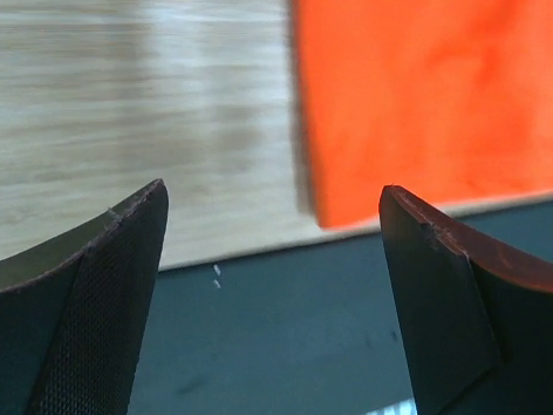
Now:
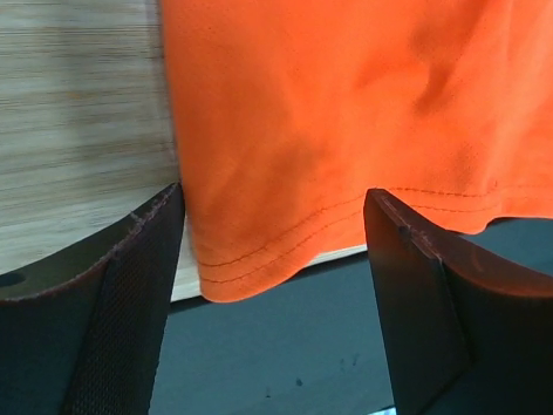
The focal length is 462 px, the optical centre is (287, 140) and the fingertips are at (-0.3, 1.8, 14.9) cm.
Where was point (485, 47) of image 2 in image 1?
[524, 27]
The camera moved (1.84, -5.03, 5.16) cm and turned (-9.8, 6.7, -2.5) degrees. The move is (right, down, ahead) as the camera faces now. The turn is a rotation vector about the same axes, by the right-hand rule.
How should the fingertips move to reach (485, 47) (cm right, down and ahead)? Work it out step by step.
Match in image 1: (524, 27)
Lens distortion: small
With the camera's turn undone = (524, 27) rotated by (9.8, -6.7, 2.5) degrees = (476, -43)
Parallax in y = -43 - 47 = -90 px
Pixels from centre = -43 - 140 = -183 px
Depth = (focal length * move down - pixels from centre * move ahead) / parallax = (462 * (-5.03) - (-183) * 5.16) / (-90) = (-2323.86 - (-944.28)) / (-90) = -1379.58 / (-90) = 15.3 cm
Right of the camera = (x - centre x) * depth / focal length = (485 - 287) * 15.3 / 462 = 6.6 cm
Down from the camera = (y - centre y) * depth / focal length = (47 - 140) * 15.3 / 462 = -3.1 cm
Offset = (right, down, depth) - fingertips = (6.6, -3.1, 15.3) - (-0.3, 1.8, 14.9) = (6.9, -4.9, 0.4) cm
Would the fingertips close on that exact spot? no
